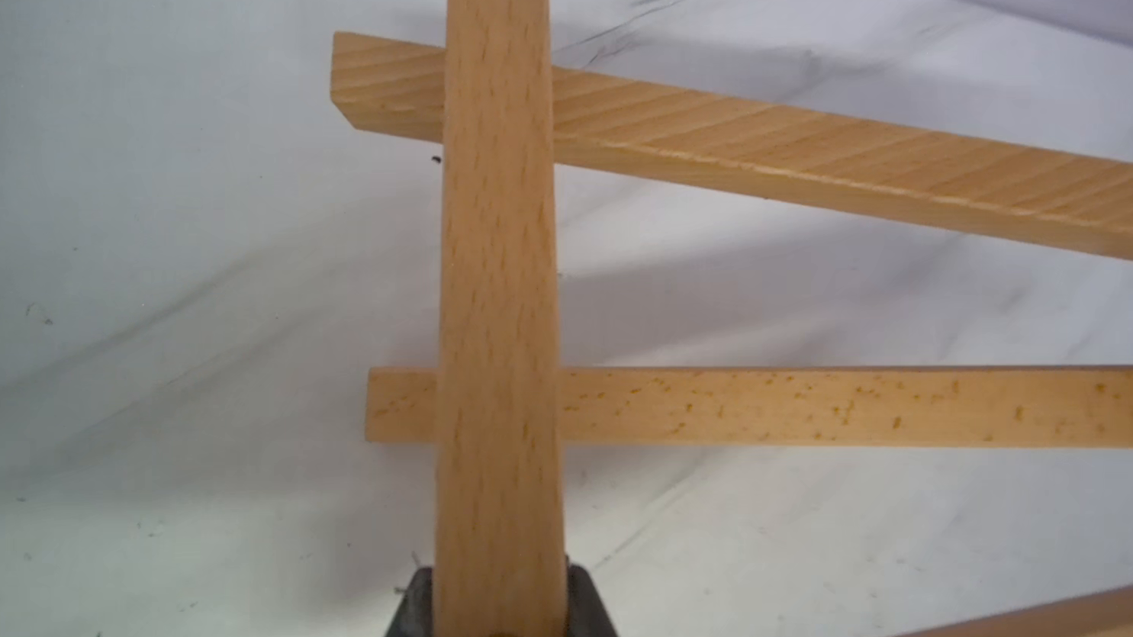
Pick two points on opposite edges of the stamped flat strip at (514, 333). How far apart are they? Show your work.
Actual size: about 2.0 cm
Edge pixels: (439, 333), (559, 333)
Apparent size = 559 - 439 = 120 px
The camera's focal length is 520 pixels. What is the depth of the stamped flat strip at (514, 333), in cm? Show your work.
Depth = focal length * actual size / apparent size = 520 * 2.0 / 120 = 8.7 cm
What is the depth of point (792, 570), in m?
0.179
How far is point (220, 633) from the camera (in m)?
0.136
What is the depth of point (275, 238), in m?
0.159
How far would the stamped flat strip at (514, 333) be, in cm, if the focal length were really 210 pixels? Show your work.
Depth = focal length * actual size / apparent size = 210 * 2.0 / 120 = 3.5 cm
